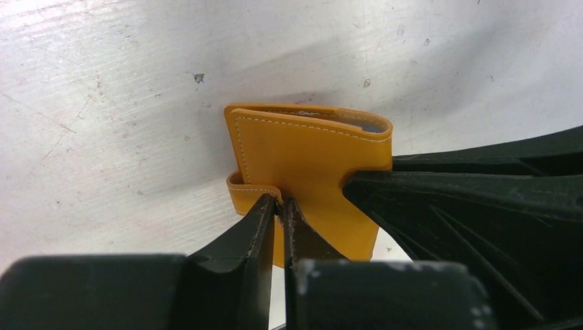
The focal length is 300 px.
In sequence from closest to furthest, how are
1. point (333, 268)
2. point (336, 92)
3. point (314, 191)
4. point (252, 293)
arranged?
point (333, 268), point (252, 293), point (314, 191), point (336, 92)

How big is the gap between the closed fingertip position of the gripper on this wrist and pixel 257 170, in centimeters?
2.0

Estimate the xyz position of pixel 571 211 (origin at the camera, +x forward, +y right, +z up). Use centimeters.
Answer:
(7.9, 7.5, -1.1)

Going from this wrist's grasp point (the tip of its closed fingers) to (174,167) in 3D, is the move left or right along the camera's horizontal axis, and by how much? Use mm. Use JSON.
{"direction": "left", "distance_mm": 56}

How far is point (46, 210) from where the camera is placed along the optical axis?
14.6cm

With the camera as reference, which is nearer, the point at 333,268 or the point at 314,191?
the point at 333,268

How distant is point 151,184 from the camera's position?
158 mm

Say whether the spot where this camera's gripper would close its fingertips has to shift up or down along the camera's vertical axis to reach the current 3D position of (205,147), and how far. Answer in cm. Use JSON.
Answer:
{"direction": "up", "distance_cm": 2.8}

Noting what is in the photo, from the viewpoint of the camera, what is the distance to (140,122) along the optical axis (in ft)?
0.465

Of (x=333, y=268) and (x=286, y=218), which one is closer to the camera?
(x=333, y=268)

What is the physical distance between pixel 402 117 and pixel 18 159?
0.682 feet

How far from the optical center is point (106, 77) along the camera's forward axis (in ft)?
0.419

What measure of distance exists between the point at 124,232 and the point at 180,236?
0.100 feet

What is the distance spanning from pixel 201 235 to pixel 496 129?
9.33 inches

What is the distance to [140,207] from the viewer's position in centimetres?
16.3

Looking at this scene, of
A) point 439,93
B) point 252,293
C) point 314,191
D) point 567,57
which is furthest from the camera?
point 567,57

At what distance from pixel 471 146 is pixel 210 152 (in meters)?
0.201

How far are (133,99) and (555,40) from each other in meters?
0.278

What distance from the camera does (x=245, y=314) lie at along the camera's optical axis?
2.35 inches

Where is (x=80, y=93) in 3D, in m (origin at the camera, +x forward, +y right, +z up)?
(0.127, -0.091, 0.033)

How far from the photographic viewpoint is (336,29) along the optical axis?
0.499 feet

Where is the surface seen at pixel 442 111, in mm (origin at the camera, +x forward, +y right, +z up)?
(205, 106, 40)

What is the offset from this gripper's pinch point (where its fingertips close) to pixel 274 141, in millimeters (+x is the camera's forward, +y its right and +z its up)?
(-13, -2, 29)

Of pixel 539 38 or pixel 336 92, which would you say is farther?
pixel 539 38

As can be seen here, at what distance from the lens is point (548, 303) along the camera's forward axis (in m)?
0.093

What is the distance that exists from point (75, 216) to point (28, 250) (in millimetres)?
30

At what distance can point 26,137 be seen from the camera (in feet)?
0.421
